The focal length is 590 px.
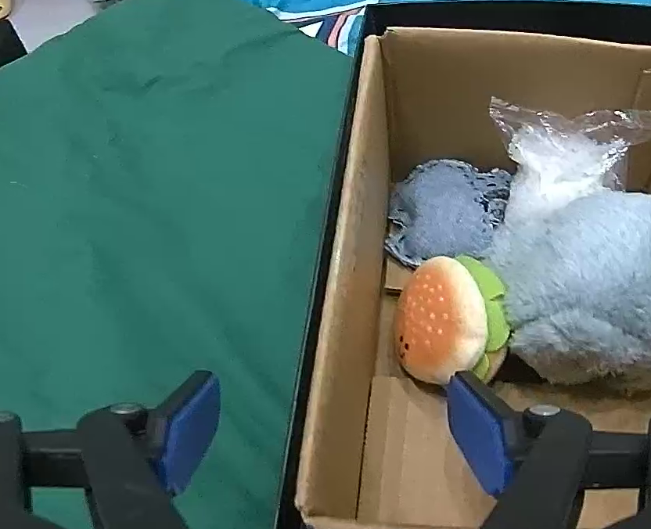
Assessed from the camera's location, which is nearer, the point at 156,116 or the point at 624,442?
the point at 624,442

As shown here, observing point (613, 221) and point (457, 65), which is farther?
point (457, 65)

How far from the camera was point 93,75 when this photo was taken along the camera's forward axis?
0.434 meters

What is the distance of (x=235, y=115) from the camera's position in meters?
0.376

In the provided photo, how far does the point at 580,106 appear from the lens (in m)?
0.238

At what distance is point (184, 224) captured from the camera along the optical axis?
12.96 inches

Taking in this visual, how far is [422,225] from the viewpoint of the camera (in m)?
0.259

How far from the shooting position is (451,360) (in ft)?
0.678

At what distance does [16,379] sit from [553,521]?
30.1 centimetres

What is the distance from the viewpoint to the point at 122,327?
295 mm

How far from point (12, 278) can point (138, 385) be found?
0.419ft

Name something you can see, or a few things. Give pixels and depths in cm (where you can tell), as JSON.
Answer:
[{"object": "clear plastic bag", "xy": [569, 158]}, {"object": "green cloth", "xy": [29, 206], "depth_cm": 36.1}, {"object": "burger plush", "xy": [440, 319], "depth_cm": 21.3}, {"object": "fluffy blue plush", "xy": [609, 300], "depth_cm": 17.2}]

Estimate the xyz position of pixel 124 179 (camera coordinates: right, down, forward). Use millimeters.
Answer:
(-131, -54, 359)

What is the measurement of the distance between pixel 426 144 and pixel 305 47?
0.583 feet

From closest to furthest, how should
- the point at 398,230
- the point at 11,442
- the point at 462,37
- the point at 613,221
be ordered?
the point at 11,442 → the point at 613,221 → the point at 462,37 → the point at 398,230

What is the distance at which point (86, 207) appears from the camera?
1.153ft

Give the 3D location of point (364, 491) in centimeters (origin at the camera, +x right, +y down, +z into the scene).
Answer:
(1.5, 8.9, 21.7)

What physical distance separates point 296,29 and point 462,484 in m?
0.346
